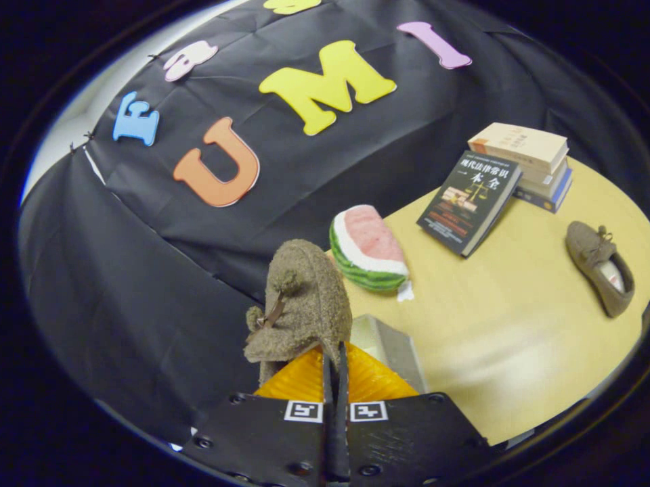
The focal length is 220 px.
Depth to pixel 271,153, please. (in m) 0.653 m.
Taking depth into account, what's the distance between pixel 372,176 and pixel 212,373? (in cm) 114.2 cm.
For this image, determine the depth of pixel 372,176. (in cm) 69.6 cm.
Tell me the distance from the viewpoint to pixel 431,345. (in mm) 334 mm.
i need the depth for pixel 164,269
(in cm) 75.0 cm.
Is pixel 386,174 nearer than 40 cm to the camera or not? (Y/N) N.
